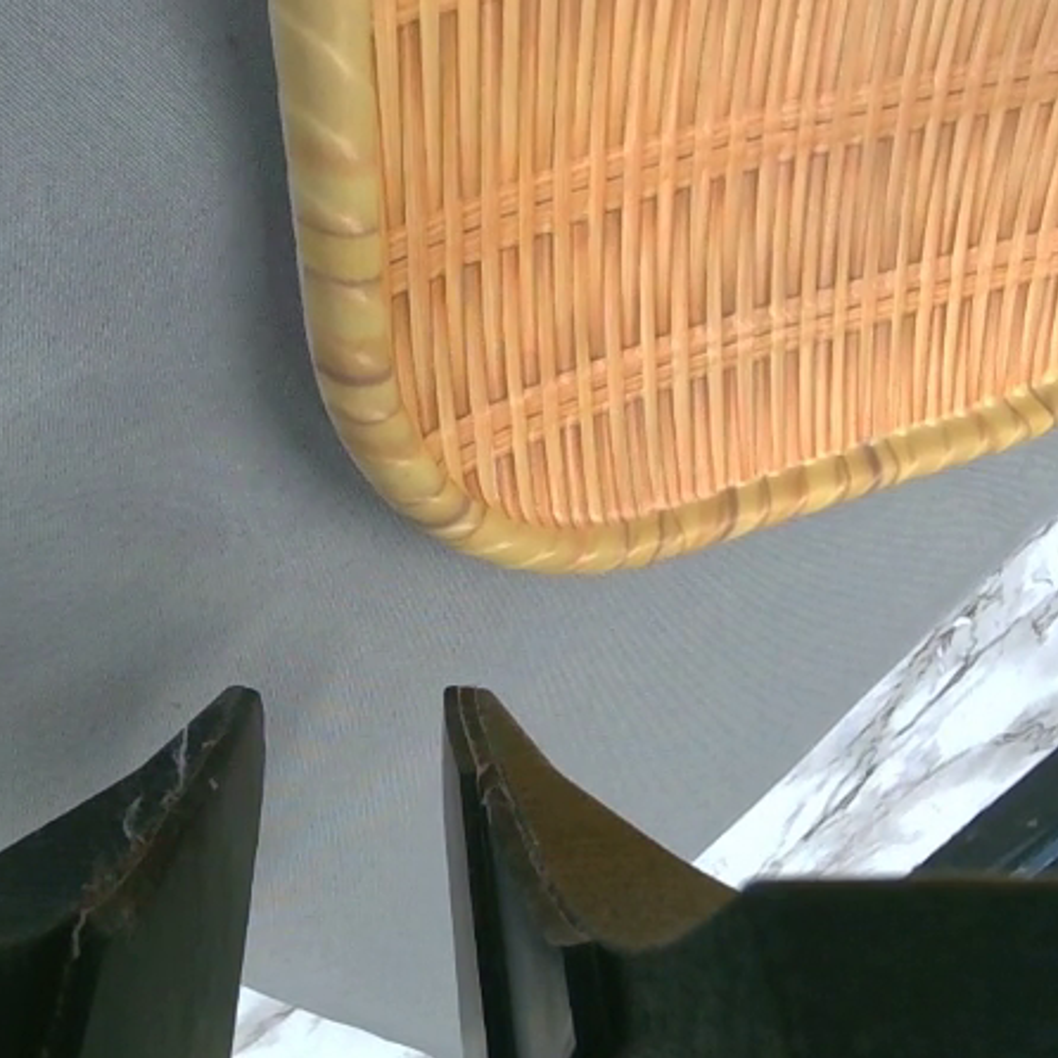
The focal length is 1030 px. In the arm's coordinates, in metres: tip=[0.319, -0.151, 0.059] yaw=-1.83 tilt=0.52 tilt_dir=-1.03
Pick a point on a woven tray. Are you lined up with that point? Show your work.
Woven tray: at (743, 250)
Spot straight below the gripper: (277, 577)
Gap right in the image ≈ 0.075 m
Gap up in the image ≈ 0.055 m
Image right, in the arm's axes = (cos(yaw), sin(yaw)) = (cos(-1.83), sin(-1.83)) = (-0.256, -0.967)
Image up, in the arm's axes = (-sin(yaw), cos(yaw)) = (0.967, -0.256)
Move = gap right × image right + gap up × image up = 0.075 × (-0.256, -0.967) + 0.055 × (0.967, -0.256) = (0.034, -0.087) m
New position = tip + move = (0.319, -0.151) + (0.034, -0.087) = (0.353, -0.238) m
Length of the move = √(0.034² + (-0.087)²) = 0.093 m
Lined up (within 0.02 m)? 0.093 ≥ 0.02, so no
